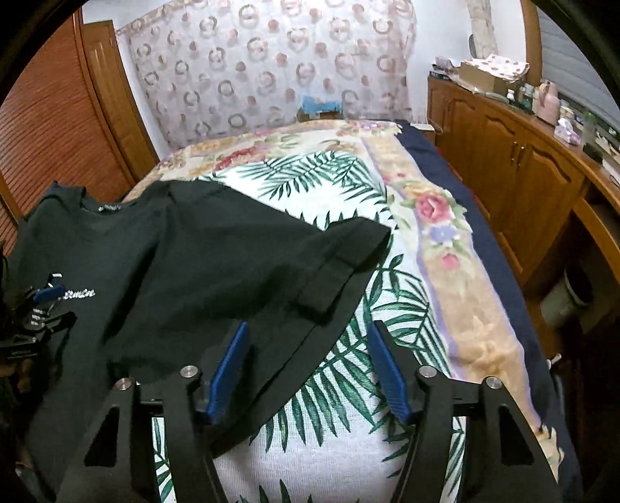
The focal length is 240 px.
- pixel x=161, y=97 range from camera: 1378mm
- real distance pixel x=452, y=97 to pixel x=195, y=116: 1930mm
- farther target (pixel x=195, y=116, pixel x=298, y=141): pixel x=195, y=116
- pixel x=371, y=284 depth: 162mm
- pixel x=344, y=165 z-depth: 261mm
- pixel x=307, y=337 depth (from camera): 140mm
